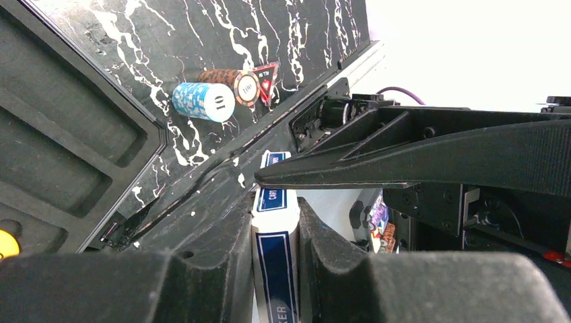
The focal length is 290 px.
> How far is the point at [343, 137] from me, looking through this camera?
Its depth is about 0.153 meters.
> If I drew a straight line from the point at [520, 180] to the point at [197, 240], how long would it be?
Just about 0.103 meters.
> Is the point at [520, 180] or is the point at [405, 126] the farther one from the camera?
Probably the point at [405, 126].
